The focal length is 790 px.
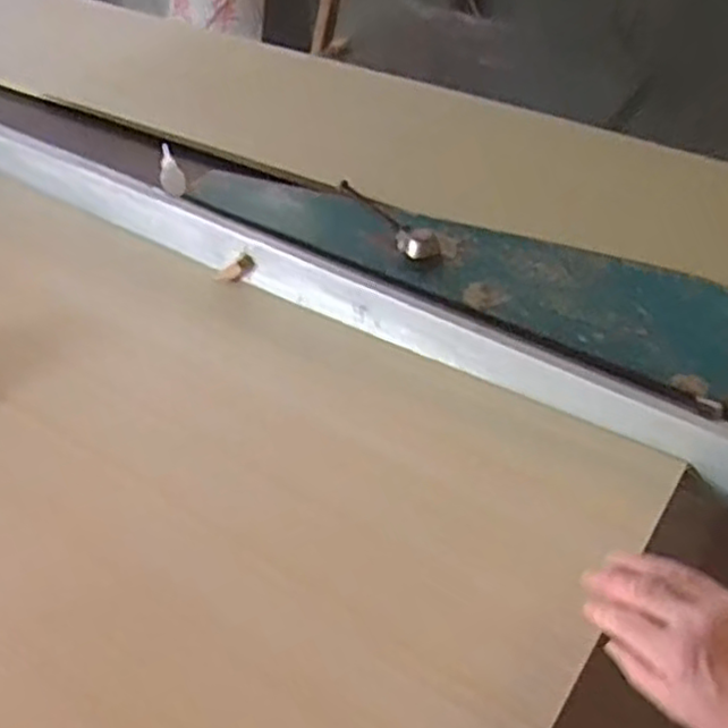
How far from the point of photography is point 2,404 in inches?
29.63

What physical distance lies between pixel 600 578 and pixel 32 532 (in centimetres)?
46.5

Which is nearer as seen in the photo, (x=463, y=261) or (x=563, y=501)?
(x=563, y=501)

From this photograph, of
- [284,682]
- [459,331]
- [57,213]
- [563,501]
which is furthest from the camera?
[57,213]

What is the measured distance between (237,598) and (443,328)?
0.30 metres

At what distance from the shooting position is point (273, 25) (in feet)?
7.67

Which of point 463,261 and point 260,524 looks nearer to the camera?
point 260,524

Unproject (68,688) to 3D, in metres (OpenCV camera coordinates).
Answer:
(-0.222, 0.244, 0.560)

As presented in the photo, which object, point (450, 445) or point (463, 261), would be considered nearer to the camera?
point (450, 445)

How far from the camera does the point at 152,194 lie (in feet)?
2.89

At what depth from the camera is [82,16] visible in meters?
1.29

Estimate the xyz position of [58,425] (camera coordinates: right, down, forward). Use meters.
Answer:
(-0.291, 0.059, 0.736)

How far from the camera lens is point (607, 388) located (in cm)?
66.7

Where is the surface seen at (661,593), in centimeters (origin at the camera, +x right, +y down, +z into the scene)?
(19.4, 15.0, 50.7)

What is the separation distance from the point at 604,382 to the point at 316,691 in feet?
1.13

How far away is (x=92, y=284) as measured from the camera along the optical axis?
867 mm

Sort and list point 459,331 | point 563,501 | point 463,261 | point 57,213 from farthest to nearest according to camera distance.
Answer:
point 57,213, point 463,261, point 459,331, point 563,501

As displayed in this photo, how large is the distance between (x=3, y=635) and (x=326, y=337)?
1.284 ft

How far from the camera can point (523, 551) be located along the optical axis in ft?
2.02

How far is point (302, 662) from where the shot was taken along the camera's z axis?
0.58 metres

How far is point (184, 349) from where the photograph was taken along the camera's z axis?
796 millimetres

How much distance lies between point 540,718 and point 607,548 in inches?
5.65

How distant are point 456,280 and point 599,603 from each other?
1.166ft
